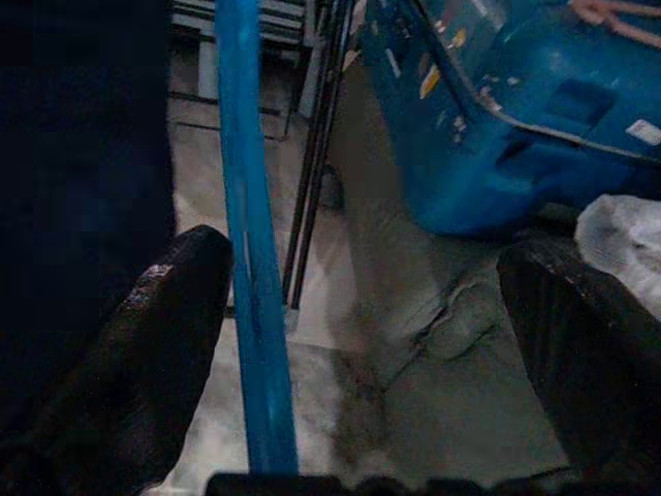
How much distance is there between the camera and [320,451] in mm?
752

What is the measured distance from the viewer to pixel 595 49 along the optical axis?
1.180 feet

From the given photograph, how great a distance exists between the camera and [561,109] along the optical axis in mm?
379

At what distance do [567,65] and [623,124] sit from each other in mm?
96

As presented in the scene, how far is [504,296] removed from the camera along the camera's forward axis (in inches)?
4.02

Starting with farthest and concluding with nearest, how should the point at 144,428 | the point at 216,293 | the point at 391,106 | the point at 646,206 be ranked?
the point at 391,106 → the point at 646,206 → the point at 216,293 → the point at 144,428

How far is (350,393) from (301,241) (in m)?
0.320

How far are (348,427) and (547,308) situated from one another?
786 mm

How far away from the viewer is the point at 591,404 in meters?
0.069

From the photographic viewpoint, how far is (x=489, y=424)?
465mm

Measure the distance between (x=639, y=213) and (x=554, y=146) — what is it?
10.0 centimetres

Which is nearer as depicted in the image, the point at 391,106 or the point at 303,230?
the point at 391,106

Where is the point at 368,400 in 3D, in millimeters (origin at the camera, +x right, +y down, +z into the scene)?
(73, 315, 832)

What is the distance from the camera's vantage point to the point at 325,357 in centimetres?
86.8

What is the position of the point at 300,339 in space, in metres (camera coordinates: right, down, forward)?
(-0.067, 0.204, 0.880)

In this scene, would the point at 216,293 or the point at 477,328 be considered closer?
the point at 216,293

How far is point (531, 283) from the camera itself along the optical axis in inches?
3.43

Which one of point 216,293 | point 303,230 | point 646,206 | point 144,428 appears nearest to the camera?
point 144,428

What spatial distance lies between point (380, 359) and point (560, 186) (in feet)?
1.353

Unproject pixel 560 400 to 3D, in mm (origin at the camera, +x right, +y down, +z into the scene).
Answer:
(43, 30, 78)

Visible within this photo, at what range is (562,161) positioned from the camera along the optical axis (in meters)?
0.432

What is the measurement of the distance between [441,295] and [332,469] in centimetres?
42.5

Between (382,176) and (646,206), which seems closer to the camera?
(646,206)
